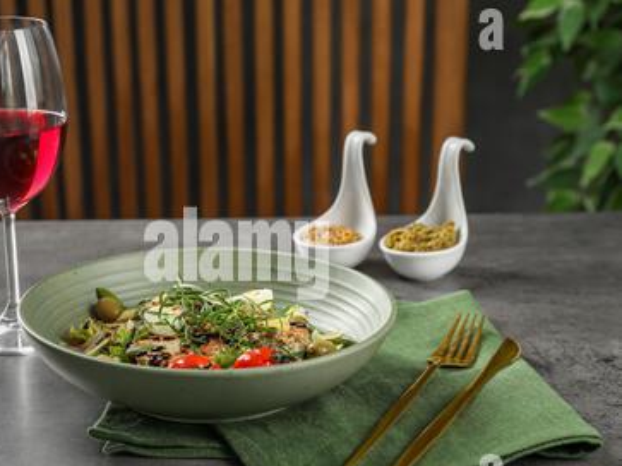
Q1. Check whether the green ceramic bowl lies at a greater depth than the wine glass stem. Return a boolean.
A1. False

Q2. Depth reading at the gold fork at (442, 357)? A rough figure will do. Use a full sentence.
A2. The gold fork at (442, 357) sits 112 cm from the camera.

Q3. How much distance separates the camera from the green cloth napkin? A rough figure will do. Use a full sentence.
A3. Looking through the camera, the green cloth napkin is about 104 cm away.

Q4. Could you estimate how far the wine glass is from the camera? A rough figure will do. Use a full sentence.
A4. The distance between the lens and the wine glass is 112 cm.

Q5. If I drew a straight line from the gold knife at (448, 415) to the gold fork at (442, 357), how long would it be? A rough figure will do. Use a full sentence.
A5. As the crow flies, the gold knife at (448, 415) to the gold fork at (442, 357) is 10 cm.

